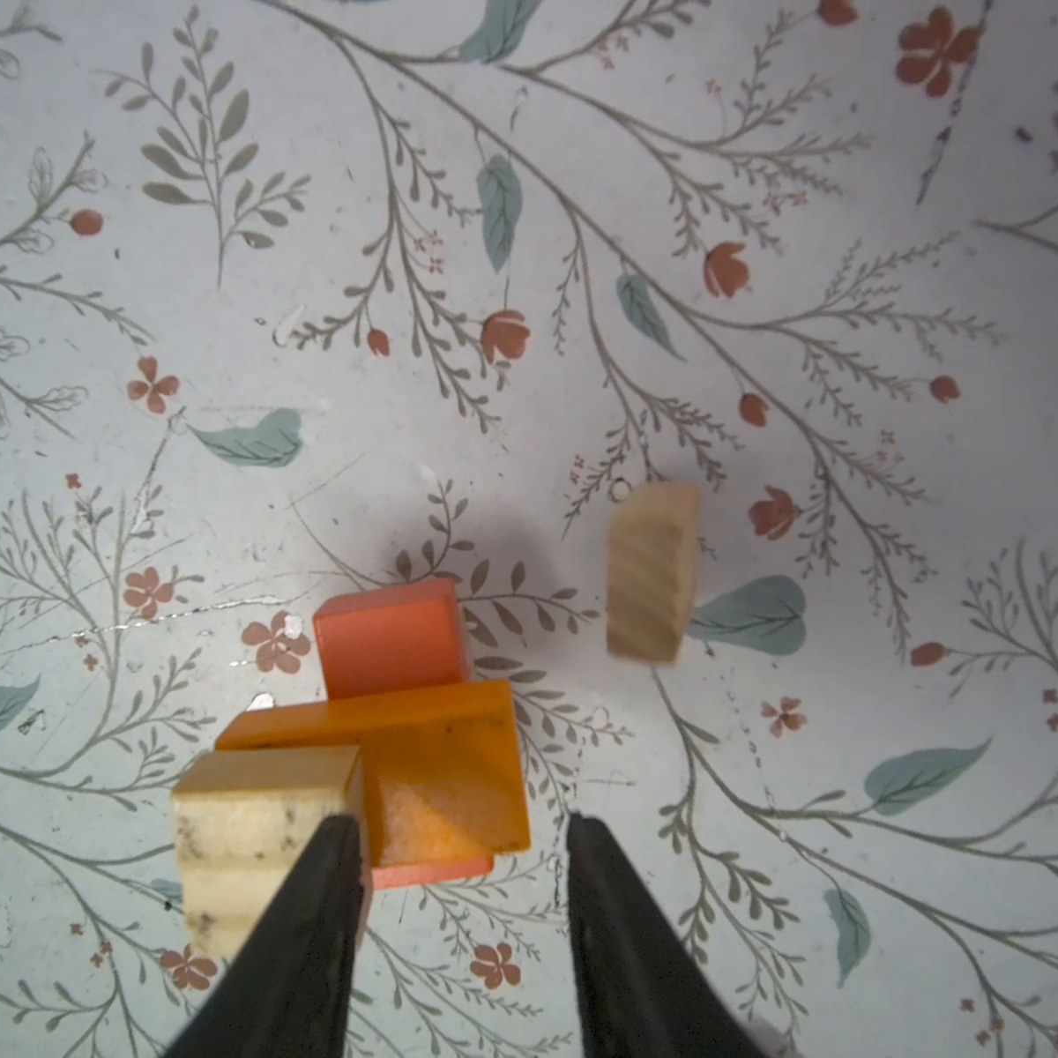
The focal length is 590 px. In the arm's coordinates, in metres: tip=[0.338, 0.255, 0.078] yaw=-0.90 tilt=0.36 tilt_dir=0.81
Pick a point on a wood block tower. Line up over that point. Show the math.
Wood block tower: at (419, 733)
Going straight down, the gripper lands at: (461, 796)
Gap right in the picture ≈ -0.008 m
Gap up in the picture ≈ 0.011 m
Picture right, in the arm's axes = (cos(yaw), sin(yaw)) = (cos(-0.90), sin(-0.90)) = (0.622, -0.783)
Picture up, in the arm's axes = (-sin(yaw), cos(yaw)) = (0.783, 0.622)
Move = gap right × picture right + gap up × picture up = -0.008 × (0.622, -0.783) + 0.011 × (0.783, 0.622) = (0.004, 0.013) m
Goal = tip + move = (0.338, 0.255) + (0.004, 0.013) = (0.342, 0.268) m
Distance to move = √(0.004² + 0.013²) = 0.014 m
Lined up before the move (within 0.02 m)? 0.014 < 0.02, so yes
